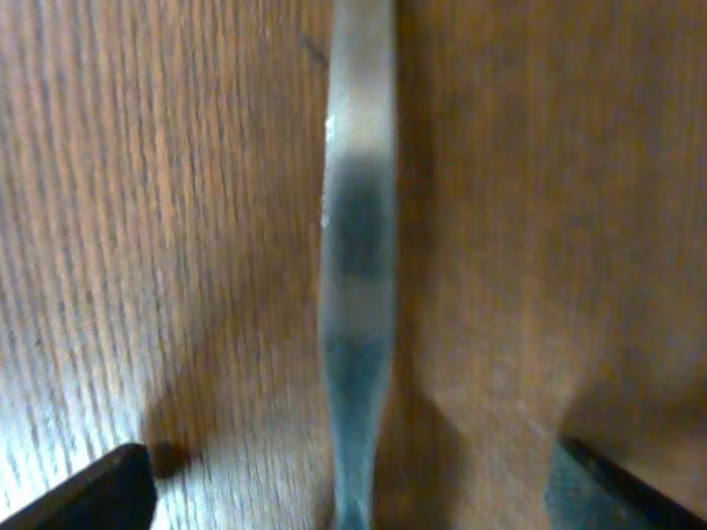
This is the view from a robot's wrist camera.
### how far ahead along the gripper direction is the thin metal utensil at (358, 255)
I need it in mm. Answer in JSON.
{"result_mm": 11}

